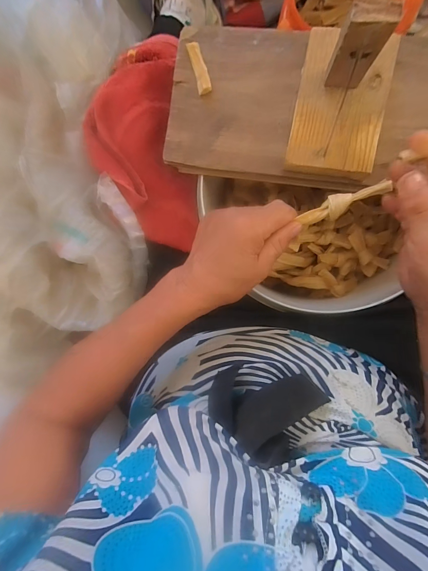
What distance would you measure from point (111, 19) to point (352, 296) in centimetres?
54.1

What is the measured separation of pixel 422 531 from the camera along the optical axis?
166 mm

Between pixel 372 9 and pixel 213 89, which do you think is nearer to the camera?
pixel 372 9

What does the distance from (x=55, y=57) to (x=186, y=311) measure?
386 millimetres

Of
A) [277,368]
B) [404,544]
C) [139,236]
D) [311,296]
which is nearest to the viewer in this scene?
[404,544]

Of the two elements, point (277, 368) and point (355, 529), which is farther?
point (277, 368)

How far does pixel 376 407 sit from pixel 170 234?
0.963ft

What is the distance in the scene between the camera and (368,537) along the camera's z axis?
167 mm

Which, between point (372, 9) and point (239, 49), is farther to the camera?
point (239, 49)

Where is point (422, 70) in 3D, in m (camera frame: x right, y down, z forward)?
(0.212, -0.219, 0.309)

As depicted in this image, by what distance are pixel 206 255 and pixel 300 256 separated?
0.23 m

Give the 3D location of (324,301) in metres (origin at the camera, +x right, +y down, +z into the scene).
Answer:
(0.164, 0.023, 0.448)

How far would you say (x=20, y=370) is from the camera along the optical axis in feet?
1.27

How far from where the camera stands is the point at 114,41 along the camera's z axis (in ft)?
1.51

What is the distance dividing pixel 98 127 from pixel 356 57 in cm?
28.3

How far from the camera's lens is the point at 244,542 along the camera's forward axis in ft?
0.52

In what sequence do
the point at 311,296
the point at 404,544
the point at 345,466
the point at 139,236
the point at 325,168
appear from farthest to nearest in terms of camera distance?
the point at 311,296, the point at 139,236, the point at 325,168, the point at 345,466, the point at 404,544

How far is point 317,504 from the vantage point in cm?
17.3

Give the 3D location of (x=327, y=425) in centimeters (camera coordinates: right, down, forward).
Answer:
(8.9, 11.1, 23.9)

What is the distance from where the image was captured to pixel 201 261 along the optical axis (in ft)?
0.87

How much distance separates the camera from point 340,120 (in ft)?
1.02

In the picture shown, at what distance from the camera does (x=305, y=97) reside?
31.7 cm

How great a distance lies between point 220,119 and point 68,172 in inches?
8.76
